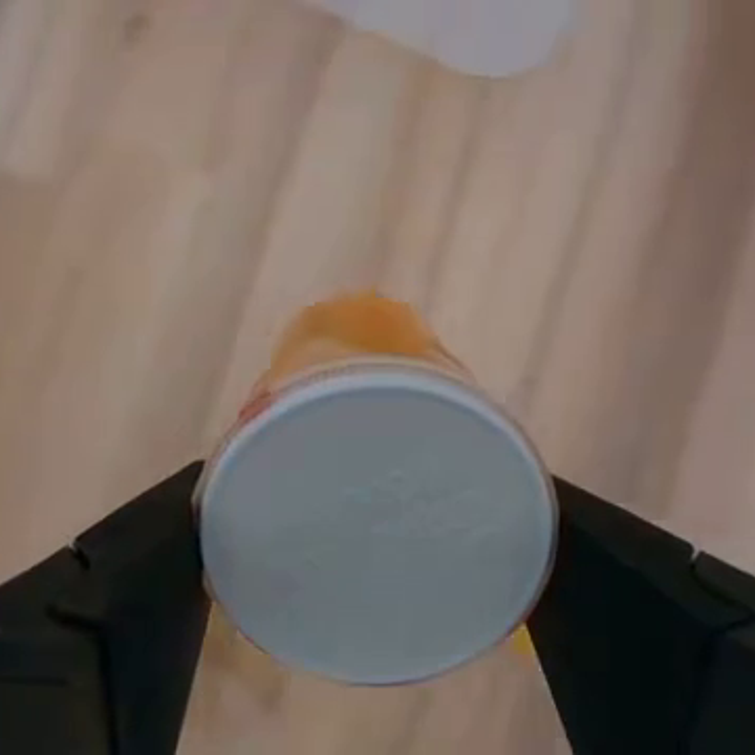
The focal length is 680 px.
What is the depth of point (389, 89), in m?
0.216
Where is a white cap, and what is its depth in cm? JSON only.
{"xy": [380, 502], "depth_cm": 7.6}
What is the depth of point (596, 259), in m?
0.203
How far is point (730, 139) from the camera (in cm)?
20.6
